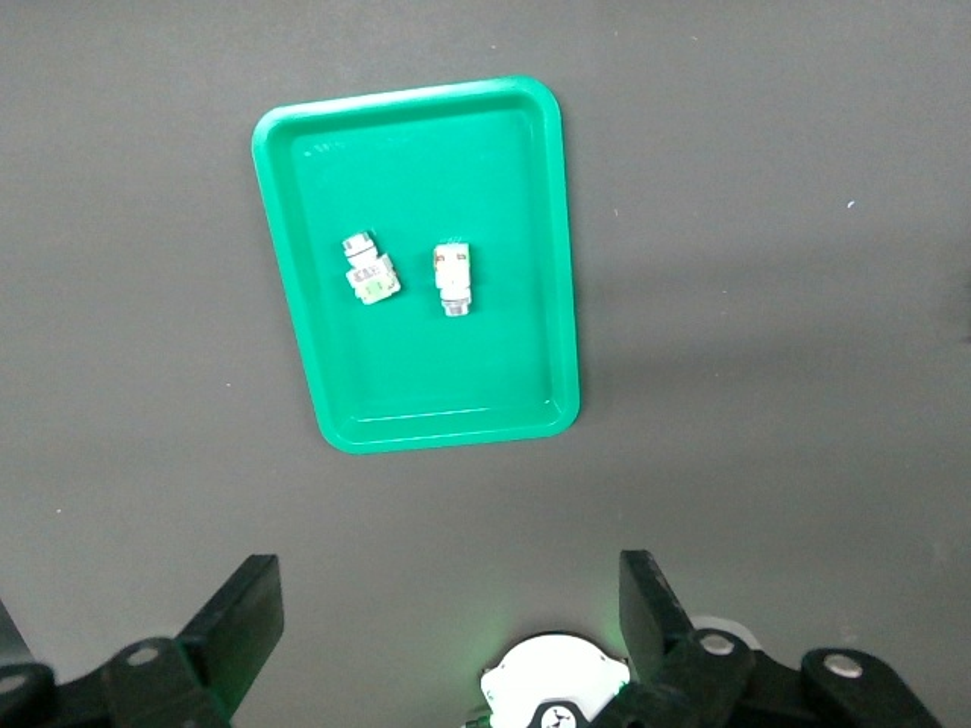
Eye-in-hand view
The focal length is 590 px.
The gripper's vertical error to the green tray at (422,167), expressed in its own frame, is 21.2 cm up.
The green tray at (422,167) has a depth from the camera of 52.8 cm.
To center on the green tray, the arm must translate left.
